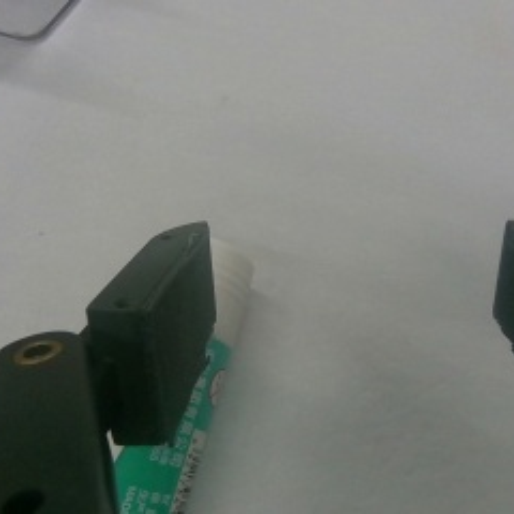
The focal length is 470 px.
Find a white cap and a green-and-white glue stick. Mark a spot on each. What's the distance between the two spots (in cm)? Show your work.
White cap: pixel (234, 268), depth: about 13.0 cm
Green-and-white glue stick: pixel (155, 467), depth: about 10.5 cm
Offset in the image plane: about 4.6 cm
Depth offset = 13.0 - 10.5 = 2.5 cm
Straight-line distance = sqrt(offset in the image plane^2 + depth offset^2) = sqrt(4.6^2 + 2.5^2) = 5.2 cm
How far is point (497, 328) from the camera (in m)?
0.14
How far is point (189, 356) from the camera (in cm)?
8.5
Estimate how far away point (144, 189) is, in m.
0.16
